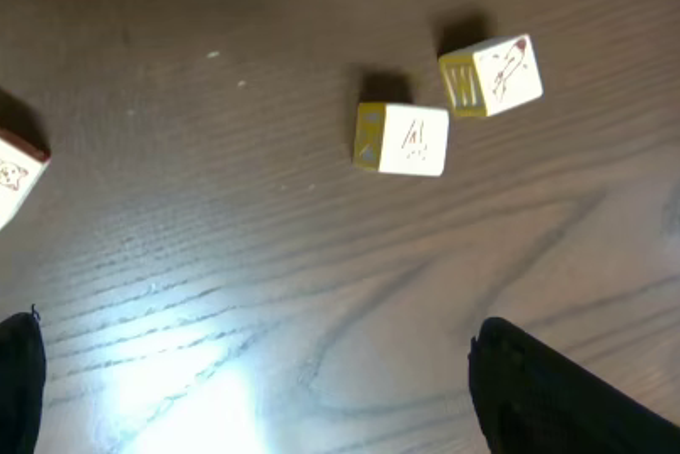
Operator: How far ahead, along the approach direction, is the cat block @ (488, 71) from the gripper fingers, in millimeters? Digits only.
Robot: 162
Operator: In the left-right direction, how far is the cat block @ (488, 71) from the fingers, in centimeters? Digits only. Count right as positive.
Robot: 10.2
